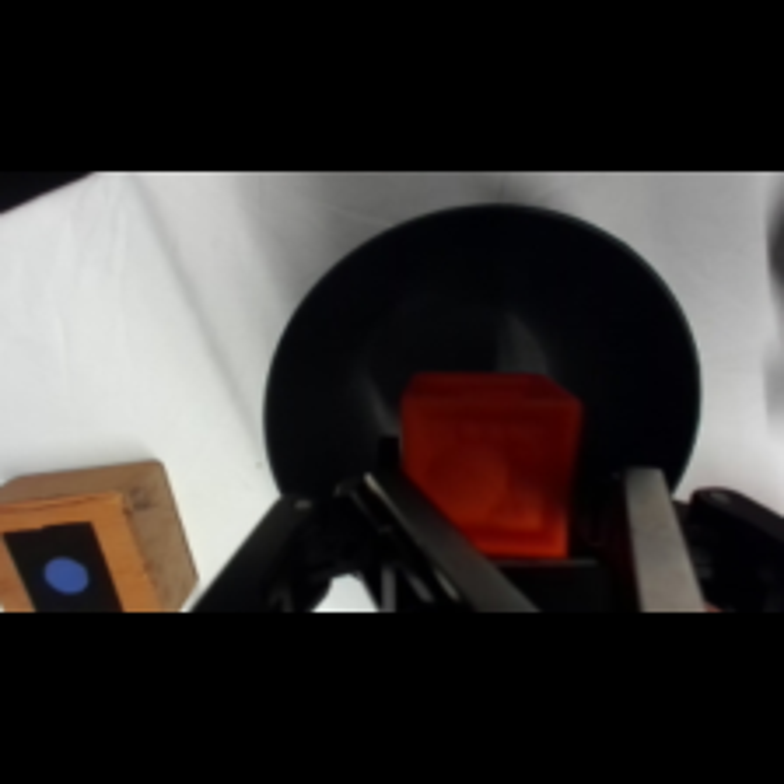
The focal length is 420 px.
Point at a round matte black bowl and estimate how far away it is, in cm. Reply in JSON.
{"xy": [477, 288], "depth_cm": 20.9}
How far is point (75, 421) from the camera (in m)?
0.24
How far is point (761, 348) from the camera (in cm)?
22.2
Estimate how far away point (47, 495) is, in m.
0.22
